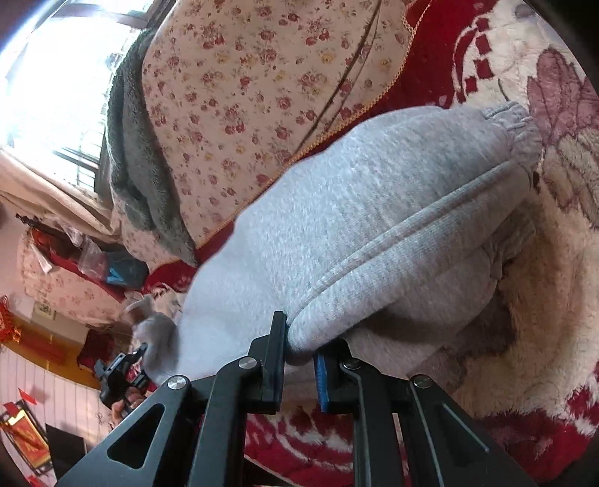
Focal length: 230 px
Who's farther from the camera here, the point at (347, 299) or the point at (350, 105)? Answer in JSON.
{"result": "point at (350, 105)"}
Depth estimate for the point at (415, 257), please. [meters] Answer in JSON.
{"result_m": 0.072}
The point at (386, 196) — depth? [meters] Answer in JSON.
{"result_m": 0.087}
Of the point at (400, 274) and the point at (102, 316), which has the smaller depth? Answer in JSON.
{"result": "point at (400, 274)"}
